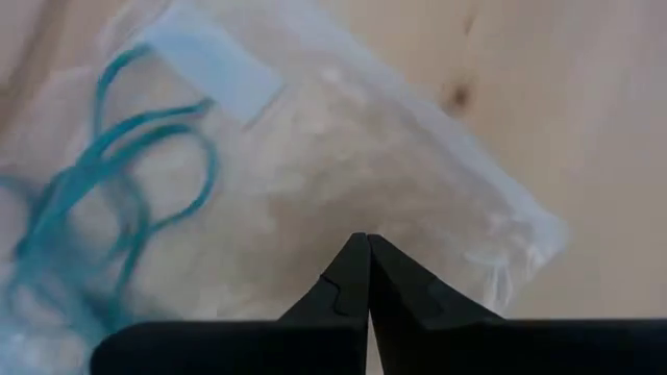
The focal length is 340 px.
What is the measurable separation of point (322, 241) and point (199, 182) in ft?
0.150

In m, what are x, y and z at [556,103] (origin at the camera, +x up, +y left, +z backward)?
(0.030, -0.076, -0.116)

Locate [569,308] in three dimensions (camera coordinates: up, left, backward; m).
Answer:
(-0.041, -0.081, -0.116)

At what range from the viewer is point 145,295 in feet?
0.370

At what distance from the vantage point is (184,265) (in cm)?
11.3

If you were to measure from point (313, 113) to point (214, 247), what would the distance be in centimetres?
5.6

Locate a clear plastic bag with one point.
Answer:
[396,177]

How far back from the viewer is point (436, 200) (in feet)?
0.377

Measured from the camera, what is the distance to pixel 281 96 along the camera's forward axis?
0.374 ft

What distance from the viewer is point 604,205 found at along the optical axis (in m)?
0.116

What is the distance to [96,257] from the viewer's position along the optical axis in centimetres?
11.3

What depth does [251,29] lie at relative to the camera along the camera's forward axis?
0.114 meters

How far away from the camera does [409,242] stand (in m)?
0.114

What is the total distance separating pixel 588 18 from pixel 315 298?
0.134m

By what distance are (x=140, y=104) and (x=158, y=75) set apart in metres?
0.012
